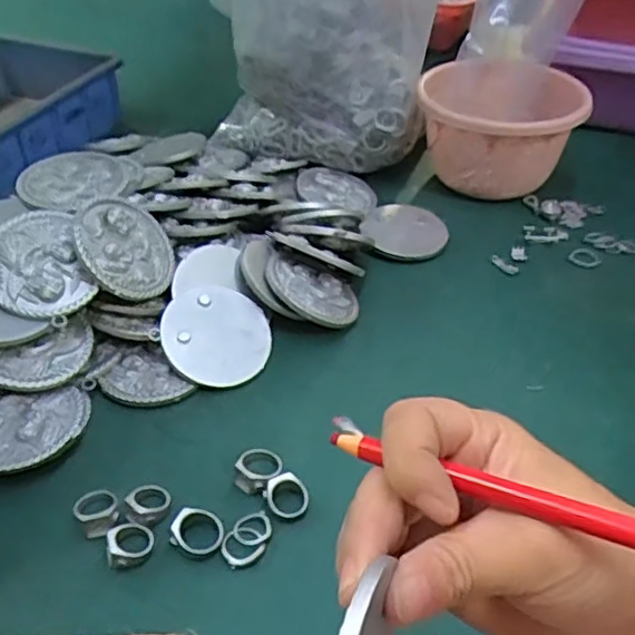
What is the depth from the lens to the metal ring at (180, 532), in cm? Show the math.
Opposite edges: (169, 532), (224, 532)
Real span across the line of sight: about 3.0 cm
Span in the image = 224 - 169 = 55 px
Focal length: about 680 px
Depth = focal length * real span / span in the image = 680 * 3.0 / 55 = 37.1 cm
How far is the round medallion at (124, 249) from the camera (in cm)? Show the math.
Opposite edges: (123, 199), (123, 299)
Real span across the line of sight: about 6.7 cm
Span in the image = 299 - 199 = 100 px
Depth = focal length * real span / span in the image = 680 * 6.7 / 100 = 45.6 cm
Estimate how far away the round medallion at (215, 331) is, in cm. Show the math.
Opposite edges: (159, 337), (272, 338)
Real span across the line of sight: about 7.7 cm
Span in the image = sqrt((272 - 159)^2 + (338 - 337)^2) = 113 px
Depth = focal length * real span / span in the image = 680 * 7.7 / 113 = 46.3 cm
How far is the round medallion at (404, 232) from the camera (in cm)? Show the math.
Opposite edges: (360, 229), (449, 236)
Real span across the line of sight: about 7.6 cm
Span in the image = sqrt((449 - 360)^2 + (236 - 229)^2) = 89 px
Depth = focal length * real span / span in the image = 680 * 7.6 / 89 = 58.1 cm
